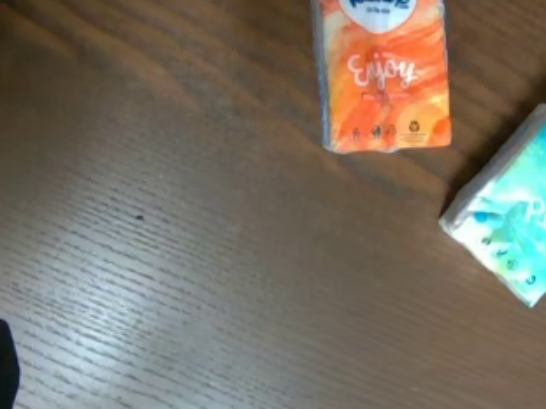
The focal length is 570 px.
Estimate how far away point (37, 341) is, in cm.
26.0
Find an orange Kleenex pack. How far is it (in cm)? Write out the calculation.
Position in the image: (380, 0)
Edges: (317, 59), (445, 53)
Apparent size = sqrt((445 - 317)^2 + (59 - 53)^2) = 128 px
Real size ≈ 5.3 cm
Depth = focal length * real size / apparent size = 570 * 5.3 / 128 = 23.6 cm
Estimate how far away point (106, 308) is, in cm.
26.1
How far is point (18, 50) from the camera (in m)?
0.25
